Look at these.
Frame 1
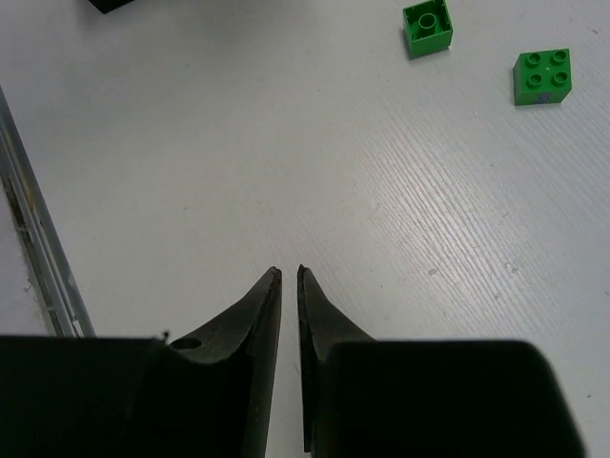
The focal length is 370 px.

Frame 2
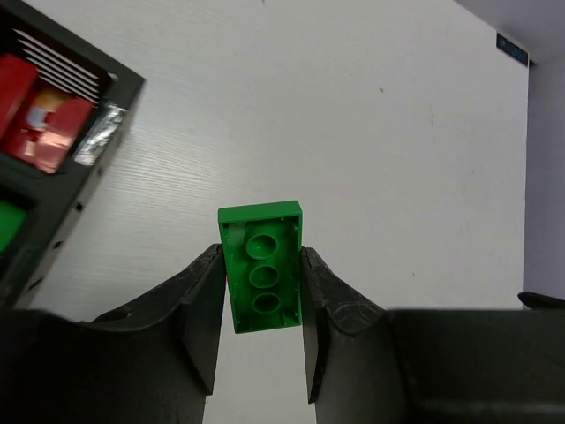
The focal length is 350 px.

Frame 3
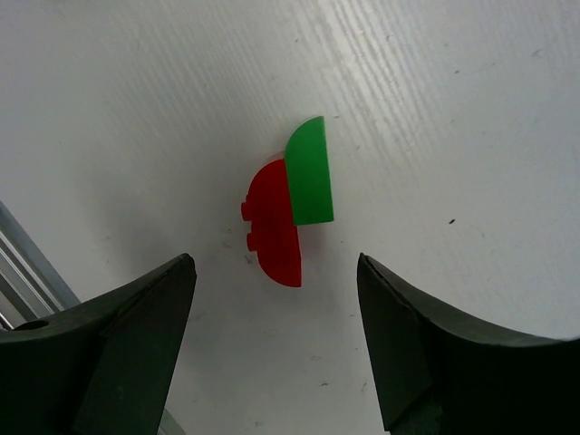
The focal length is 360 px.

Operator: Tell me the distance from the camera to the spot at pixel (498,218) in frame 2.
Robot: About 62.6 cm
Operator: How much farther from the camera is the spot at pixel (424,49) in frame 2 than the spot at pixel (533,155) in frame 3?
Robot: 36.9 cm
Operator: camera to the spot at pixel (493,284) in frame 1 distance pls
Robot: About 26.8 cm
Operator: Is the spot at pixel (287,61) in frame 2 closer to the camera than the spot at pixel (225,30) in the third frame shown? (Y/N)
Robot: N
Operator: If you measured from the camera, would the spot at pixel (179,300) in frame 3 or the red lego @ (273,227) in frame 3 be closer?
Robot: The spot at pixel (179,300) in frame 3
